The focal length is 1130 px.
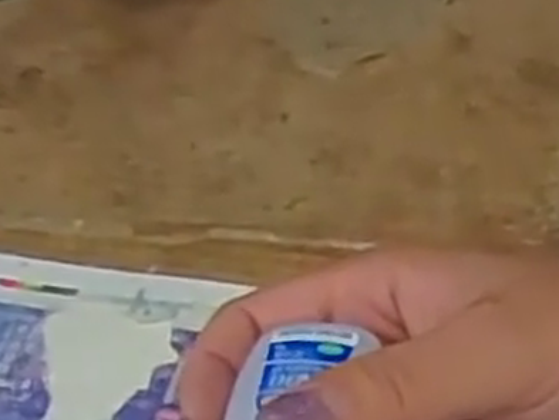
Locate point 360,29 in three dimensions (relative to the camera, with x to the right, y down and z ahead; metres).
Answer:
(0.033, -0.074, 0.474)

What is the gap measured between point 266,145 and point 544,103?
104mm

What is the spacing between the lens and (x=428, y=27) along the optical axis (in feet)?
1.537

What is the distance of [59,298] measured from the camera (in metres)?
0.381

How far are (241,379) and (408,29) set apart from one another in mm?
241

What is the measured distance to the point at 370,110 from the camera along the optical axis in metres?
0.435

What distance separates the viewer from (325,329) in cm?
26.9

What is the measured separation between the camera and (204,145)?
0.427m

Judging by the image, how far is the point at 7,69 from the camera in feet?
1.562

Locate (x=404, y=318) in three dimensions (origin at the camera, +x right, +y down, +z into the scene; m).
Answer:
(0.030, 0.026, 0.275)

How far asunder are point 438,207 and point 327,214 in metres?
0.038

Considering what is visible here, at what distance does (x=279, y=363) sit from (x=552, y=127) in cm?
19.4

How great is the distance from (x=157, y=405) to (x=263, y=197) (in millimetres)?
94

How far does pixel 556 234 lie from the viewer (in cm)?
38.1

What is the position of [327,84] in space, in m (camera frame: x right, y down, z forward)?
(0.019, -0.049, 0.450)

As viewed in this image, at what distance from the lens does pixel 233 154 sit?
1.395ft

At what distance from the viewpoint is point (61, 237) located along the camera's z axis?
403mm
